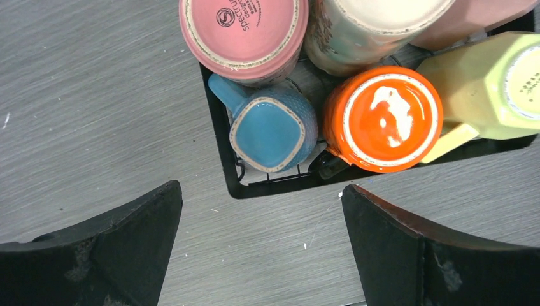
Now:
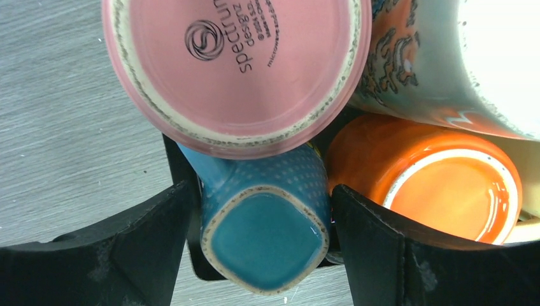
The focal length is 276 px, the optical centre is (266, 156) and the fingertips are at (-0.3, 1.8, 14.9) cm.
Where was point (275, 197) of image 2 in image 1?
[271, 105]
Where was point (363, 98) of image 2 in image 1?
[328, 55]
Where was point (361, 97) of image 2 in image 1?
[327, 54]
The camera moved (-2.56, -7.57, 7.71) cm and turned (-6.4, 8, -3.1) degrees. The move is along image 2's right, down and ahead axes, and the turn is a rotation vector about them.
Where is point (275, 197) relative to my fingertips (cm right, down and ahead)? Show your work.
Match in image 1: (271, 105)
Lens distortion: small
Corrected for the turn = (271, 105) rotated by (6.4, -8, 3.1) degrees = (236, 71)
Shift in y = 71 - 197 = -126 px
Pixels from centre = 71 - 156 = -85 px
Depth = (focal length * move down - pixels from centre * move ahead) / shift = (276 * (-7.57) - (-85) * 7.71) / (-126) = (-2089.32 - (-655.35)) / (-126) = -1433.97 / (-126) = 11.4 cm
Right of the camera = (x - centre x) * depth / focal length = (275 - 266) * 11.4 / 276 = 0.4 cm
Down from the camera = (y - centre y) * depth / focal length = (197 - 156) * 11.4 / 276 = 1.7 cm
From the fingertips = (right, down, depth) - fingertips = (0.4, 1.7, 11.4) - (-0.3, 1.8, 14.9) = (0.7, -0.1, -3.5) cm
Would closing now pinch that exact spot? no
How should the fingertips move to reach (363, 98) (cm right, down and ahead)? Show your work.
Match in image 1: (328, 55)
Lens distortion: small
Corrected for the turn = (328, 55) rotated by (6.4, -8, 3.1) degrees = (297, 24)
Shift in y = 24 - 98 = -74 px
Pixels from centre = 24 - 156 = -132 px
Depth = (focal length * move down - pixels from centre * move ahead) / shift = (276 * (-7.57) - (-132) * 7.71) / (-74) = (-2089.32 - (-1017.72)) / (-74) = -1071.6 / (-74) = 14.5 cm
Right of the camera = (x - centre x) * depth / focal length = (363 - 266) * 14.5 / 276 = 5.1 cm
Down from the camera = (y - centre y) * depth / focal length = (98 - 156) * 14.5 / 276 = -3.0 cm
From the fingertips = (right, down, depth) - fingertips = (5.1, -3.0, 14.5) - (-0.3, 1.8, 14.9) = (5.4, -4.8, -0.4) cm
Would closing now pinch that exact spot? no
